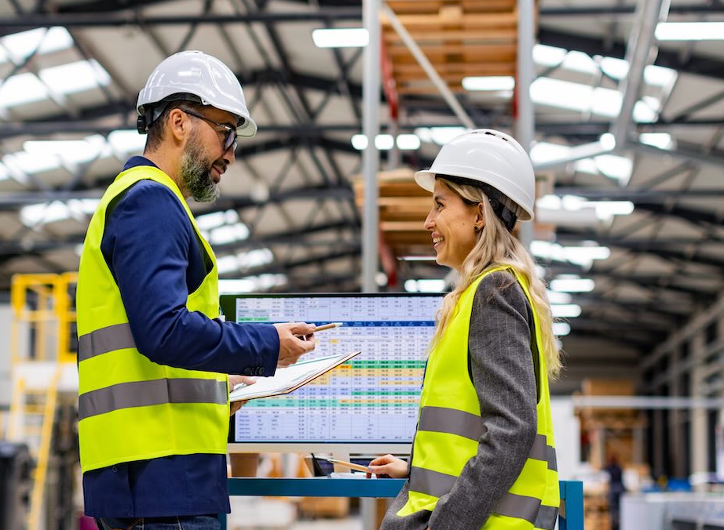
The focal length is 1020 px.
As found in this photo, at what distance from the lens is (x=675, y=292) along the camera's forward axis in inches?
1250

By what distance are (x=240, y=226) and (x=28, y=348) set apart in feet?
24.3

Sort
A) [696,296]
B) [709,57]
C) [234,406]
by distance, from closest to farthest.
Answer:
[234,406] → [709,57] → [696,296]

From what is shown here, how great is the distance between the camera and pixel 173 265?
230 cm

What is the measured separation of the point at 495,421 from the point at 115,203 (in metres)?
1.01

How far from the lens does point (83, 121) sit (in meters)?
18.7

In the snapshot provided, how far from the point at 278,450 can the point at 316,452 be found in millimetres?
137

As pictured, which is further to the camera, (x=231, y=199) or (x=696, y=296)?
(x=696, y=296)

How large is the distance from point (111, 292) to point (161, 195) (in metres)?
0.26

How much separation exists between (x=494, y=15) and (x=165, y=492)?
5680mm

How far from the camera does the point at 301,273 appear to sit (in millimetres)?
31861

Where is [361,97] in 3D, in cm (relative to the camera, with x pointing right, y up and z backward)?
(-1, 317, -1946)

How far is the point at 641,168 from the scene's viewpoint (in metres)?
19.7

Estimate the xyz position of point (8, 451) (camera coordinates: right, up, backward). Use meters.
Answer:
(-3.82, -2.02, -10.84)

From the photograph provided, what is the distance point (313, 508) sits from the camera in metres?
27.2

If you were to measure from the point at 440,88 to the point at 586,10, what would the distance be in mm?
6234

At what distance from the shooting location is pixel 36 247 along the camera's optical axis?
960 inches

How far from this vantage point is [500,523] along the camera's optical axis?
7.46 ft

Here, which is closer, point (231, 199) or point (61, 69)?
point (61, 69)

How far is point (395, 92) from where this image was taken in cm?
904

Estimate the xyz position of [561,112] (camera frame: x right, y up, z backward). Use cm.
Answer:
(347, 265, -1790)

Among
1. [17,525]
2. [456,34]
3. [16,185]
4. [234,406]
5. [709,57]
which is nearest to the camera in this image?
[234,406]
